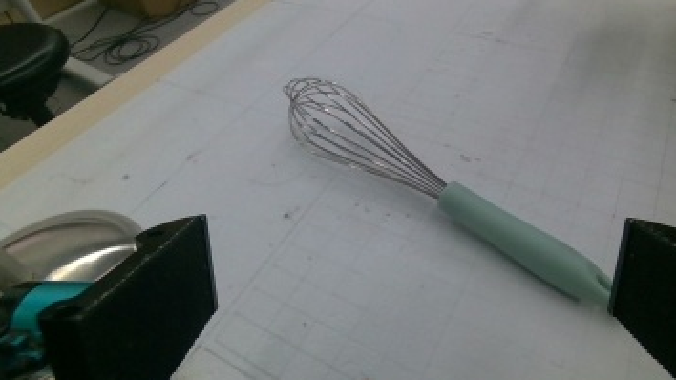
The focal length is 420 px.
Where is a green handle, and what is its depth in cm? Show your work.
Location: (531, 247)
Opposite edges: (517, 260), (536, 229)
Span in pixels = √((536 − 517)² + (260 − 229)²) = 36 px
True span ≈ 2.2 cm
Depth = focal length × true span ÷ span in pixels = 420 × 2.2 ÷ 36 = 25.7 cm
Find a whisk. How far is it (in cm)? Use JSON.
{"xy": [338, 128], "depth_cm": 36.6}
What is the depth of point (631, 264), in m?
0.087
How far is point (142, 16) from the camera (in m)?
2.023
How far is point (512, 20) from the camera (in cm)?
46.9
